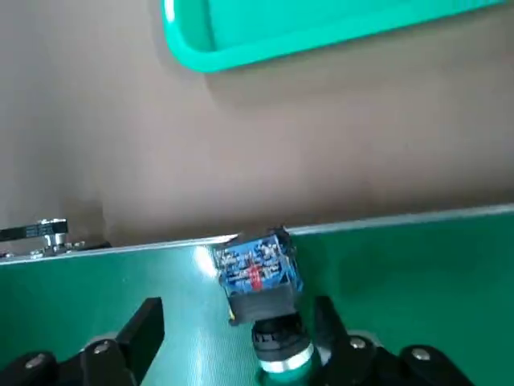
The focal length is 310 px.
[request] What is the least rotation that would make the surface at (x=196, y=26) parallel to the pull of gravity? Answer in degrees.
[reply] 26
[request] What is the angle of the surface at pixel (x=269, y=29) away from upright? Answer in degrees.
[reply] 88
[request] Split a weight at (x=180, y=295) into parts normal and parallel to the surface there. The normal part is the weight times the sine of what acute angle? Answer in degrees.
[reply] 89
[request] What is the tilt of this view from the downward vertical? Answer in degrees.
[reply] 15
